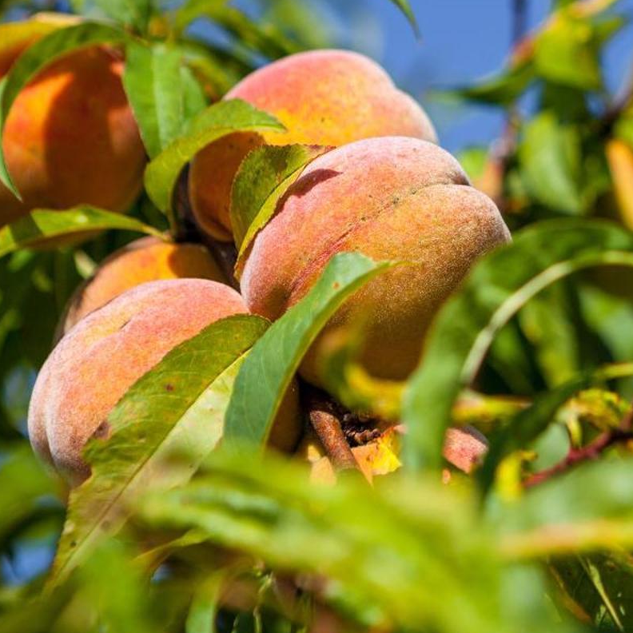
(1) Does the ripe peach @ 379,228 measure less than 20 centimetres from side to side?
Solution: yes
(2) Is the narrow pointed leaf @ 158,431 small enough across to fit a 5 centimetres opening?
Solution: yes
